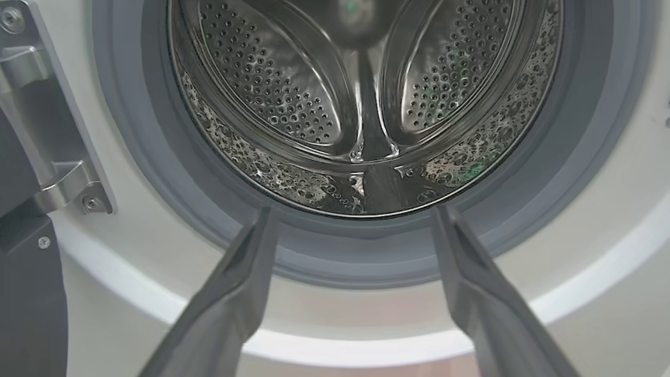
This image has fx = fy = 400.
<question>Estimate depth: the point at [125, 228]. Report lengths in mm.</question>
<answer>282 millimeters.</answer>
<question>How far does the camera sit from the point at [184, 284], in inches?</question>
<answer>The depth is 12.3 inches.</answer>
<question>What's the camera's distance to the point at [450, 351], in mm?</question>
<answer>332 millimeters.</answer>
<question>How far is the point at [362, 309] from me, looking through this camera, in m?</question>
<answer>About 0.329 meters from the camera.</answer>
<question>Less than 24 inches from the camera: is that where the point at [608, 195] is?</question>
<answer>yes</answer>
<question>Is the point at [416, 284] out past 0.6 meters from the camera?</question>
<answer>no</answer>
